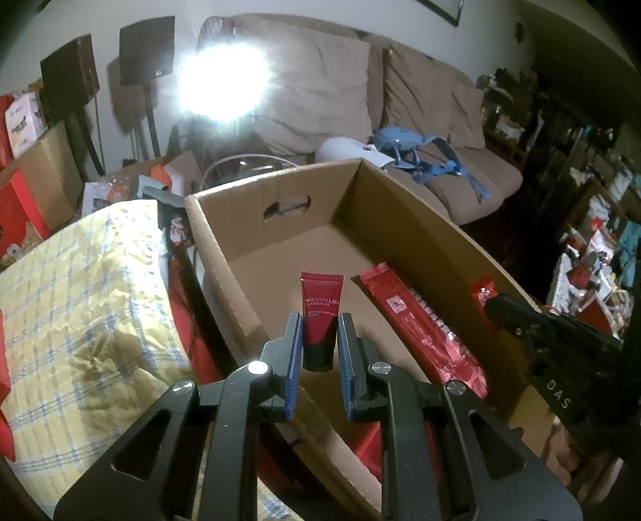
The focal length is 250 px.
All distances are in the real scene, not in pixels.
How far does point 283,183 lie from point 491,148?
190.4cm

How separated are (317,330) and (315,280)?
0.097 ft

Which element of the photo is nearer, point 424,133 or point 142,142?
point 142,142

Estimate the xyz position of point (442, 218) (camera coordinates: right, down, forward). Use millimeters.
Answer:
(140, -44, 251)

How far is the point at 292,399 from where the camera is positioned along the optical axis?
0.072 m

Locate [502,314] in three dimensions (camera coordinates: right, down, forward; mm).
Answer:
(133, 40, 138)

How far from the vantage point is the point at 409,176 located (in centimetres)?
79.0

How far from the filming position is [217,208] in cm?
24.2

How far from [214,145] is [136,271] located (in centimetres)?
33.2

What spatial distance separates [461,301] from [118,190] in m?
0.765

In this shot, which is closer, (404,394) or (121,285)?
(404,394)

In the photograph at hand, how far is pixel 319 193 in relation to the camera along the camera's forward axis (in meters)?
0.323

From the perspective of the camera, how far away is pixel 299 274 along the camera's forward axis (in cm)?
30.9

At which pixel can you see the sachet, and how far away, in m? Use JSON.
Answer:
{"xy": [483, 289], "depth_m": 0.164}

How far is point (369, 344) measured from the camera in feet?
0.313

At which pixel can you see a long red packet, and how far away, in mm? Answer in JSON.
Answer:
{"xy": [417, 321], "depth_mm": 268}

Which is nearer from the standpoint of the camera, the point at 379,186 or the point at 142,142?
the point at 379,186

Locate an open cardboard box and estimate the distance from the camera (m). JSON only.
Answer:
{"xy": [216, 257], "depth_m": 0.172}

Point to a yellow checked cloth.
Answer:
(80, 305)

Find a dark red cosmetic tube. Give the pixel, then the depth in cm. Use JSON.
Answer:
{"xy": [321, 299], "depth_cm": 12.9}

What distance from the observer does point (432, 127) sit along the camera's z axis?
1050 millimetres

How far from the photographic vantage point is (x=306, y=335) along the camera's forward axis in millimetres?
117
